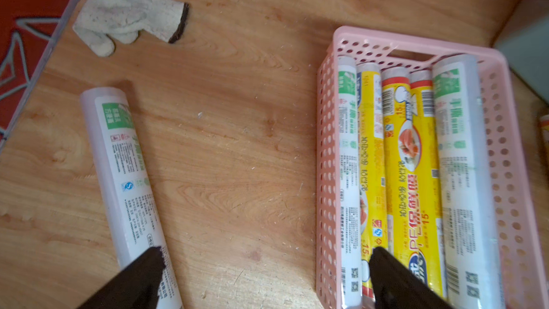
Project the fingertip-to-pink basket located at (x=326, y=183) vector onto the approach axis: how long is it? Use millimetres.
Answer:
154 mm
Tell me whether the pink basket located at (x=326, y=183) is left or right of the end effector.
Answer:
right
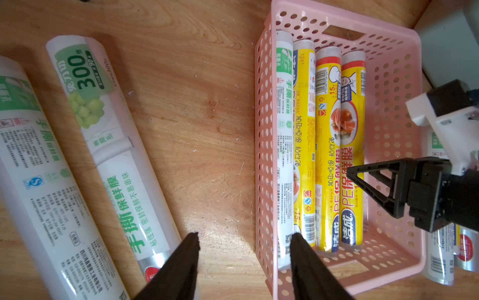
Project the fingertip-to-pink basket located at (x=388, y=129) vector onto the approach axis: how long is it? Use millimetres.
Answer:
214 mm
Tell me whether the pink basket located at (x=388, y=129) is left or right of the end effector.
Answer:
right
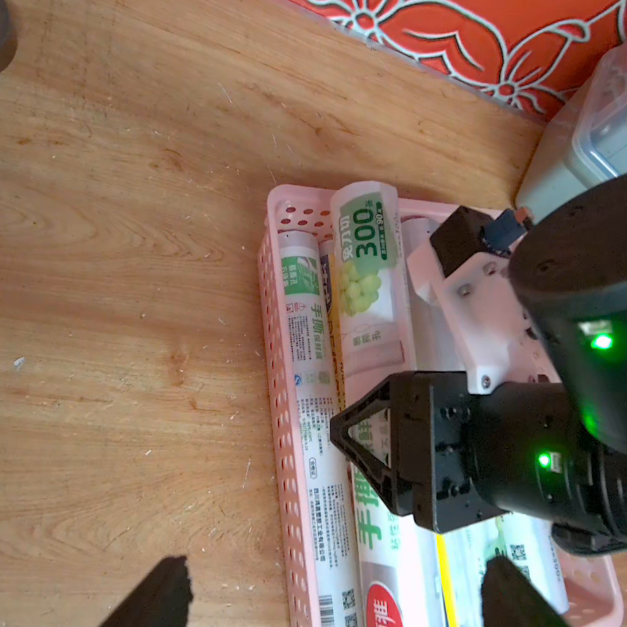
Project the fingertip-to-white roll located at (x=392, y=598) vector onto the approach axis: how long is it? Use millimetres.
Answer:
90 mm
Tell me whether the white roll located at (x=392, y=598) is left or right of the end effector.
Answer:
right
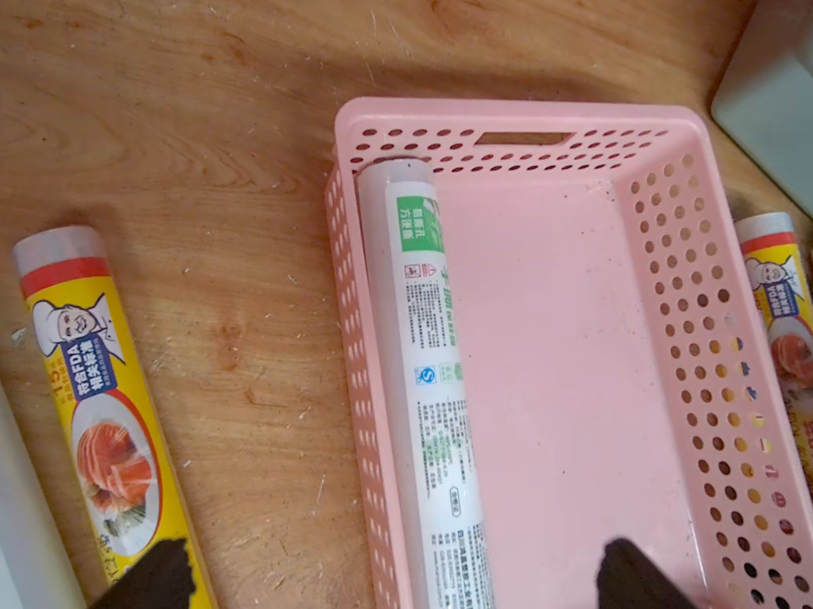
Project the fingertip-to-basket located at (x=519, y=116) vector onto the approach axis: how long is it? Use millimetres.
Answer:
239 mm
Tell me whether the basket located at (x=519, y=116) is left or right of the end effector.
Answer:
right
